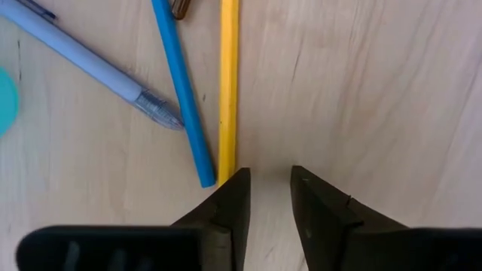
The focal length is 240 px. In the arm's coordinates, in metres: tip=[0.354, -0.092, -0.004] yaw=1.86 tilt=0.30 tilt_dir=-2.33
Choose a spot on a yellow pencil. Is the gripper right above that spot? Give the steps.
Yellow pencil: at (224, 143)
Where the gripper would land: (265, 180)
Gap right in the picture ≈ -0.017 m
Gap up in the picture ≈ 0.017 m
Picture right, in the arm's axes = (cos(yaw), sin(yaw)) = (cos(1.86), sin(1.86)) = (-0.285, 0.958)
Picture up, in the arm's axes = (-sin(yaw), cos(yaw)) = (-0.958, -0.285)
Move = gap right × picture right + gap up × picture up = -0.017 × (-0.285, 0.958) + 0.017 × (-0.958, -0.285) = (-0.011, -0.021) m
New position = tip + move = (0.354, -0.092) + (-0.011, -0.021) = (0.343, -0.113) m
Length of the move = √((-0.011)² + (-0.021)²) = 0.024 m
Lined up (within 0.02 m)? 0.024 ≥ 0.02, so no
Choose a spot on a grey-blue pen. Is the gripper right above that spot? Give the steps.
Grey-blue pen: at (25, 13)
Where the gripper would land: (265, 180)
Gap right in the picture ≈ -0.106 m
Gap up in the picture ≈ 0.074 m
Picture right, in the arm's axes = (cos(yaw), sin(yaw)) = (cos(1.86), sin(1.86)) = (-0.285, 0.958)
Picture up, in the arm's axes = (-sin(yaw), cos(yaw)) = (-0.958, -0.285)
Move = gap right × picture right + gap up × picture up = -0.106 × (-0.285, 0.958) + 0.074 × (-0.958, -0.285) = (-0.041, -0.123) m
New position = tip + move = (0.354, -0.092) + (-0.041, -0.123) = (0.313, -0.215) m
Length of the move = √((-0.041)² + (-0.123)²) = 0.130 m
Lined up (within 0.02 m)? 0.130 ≥ 0.02, so no
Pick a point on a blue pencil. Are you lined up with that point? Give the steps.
Blue pencil: at (191, 120)
Where the gripper would land: (265, 180)
Gap right in the picture ≈ -0.032 m
Gap up in the picture ≈ 0.027 m
Picture right, in the arm's axes = (cos(yaw), sin(yaw)) = (cos(1.86), sin(1.86)) = (-0.285, 0.958)
Picture up, in the arm's axes = (-sin(yaw), cos(yaw)) = (-0.958, -0.285)
Move = gap right × picture right + gap up × picture up = -0.032 × (-0.285, 0.958) + 0.027 × (-0.958, -0.285) = (-0.017, -0.038) m
New position = tip + move = (0.354, -0.092) + (-0.017, -0.038) = (0.337, -0.130) m
Length of the move = √((-0.017)² + (-0.038)²) = 0.042 m
Lined up (within 0.02 m)? 0.042 ≥ 0.02, so no
